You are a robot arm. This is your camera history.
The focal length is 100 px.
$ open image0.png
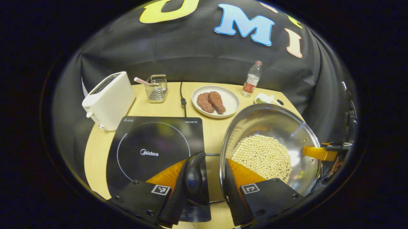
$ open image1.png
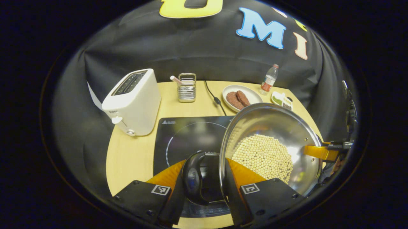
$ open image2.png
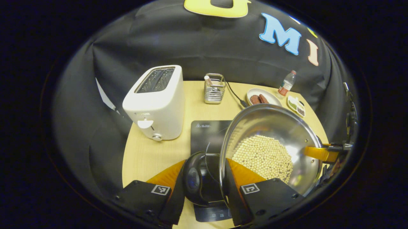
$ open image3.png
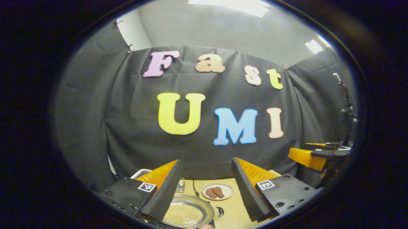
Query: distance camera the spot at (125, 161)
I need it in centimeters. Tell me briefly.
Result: 55.0 cm or so.
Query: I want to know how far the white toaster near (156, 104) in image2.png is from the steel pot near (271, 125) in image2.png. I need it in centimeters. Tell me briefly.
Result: I'd say 25.7 cm.
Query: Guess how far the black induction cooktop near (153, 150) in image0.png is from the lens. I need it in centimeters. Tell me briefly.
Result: Maybe 21.8 cm.
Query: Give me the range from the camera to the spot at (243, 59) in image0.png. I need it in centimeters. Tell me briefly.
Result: 42.5 cm.
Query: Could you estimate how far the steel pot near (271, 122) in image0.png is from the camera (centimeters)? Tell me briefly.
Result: Close to 20.5 cm.
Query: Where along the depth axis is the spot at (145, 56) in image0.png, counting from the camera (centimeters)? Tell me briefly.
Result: That's 36.1 cm.
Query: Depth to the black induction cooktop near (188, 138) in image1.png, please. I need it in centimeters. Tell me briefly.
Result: That's 26.6 cm.
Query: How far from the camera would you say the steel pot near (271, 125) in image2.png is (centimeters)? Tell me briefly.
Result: Roughly 20.4 cm.
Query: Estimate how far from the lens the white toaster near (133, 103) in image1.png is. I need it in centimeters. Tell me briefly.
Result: 20.0 cm from the camera.
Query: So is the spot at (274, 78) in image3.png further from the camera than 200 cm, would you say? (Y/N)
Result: N
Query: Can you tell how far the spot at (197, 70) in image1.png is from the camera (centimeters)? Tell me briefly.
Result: Roughly 49.2 cm from the viewpoint.
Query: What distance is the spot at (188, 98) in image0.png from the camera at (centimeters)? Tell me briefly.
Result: It's about 44.1 cm away.
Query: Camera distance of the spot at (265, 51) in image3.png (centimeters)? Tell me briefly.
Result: It's roughly 103.0 cm from the lens.
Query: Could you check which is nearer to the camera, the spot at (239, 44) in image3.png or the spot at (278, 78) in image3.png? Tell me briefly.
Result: The spot at (278, 78) in image3.png is closer to the camera.
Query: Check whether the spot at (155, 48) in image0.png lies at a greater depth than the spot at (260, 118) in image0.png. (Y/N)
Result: Y
